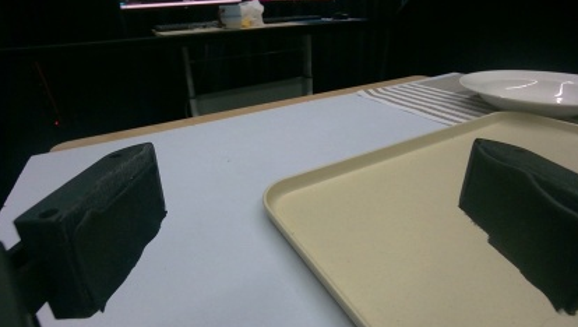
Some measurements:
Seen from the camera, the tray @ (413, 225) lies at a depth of 9 inches.
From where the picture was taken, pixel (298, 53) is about 78 inches away.
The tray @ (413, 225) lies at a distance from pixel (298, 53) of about 75 inches.
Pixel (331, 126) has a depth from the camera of 17 inches.
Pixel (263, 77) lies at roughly 79 inches from the camera.
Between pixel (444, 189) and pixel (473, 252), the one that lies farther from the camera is pixel (444, 189).
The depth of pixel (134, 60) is 67 inches.
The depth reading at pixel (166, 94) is 72 inches.
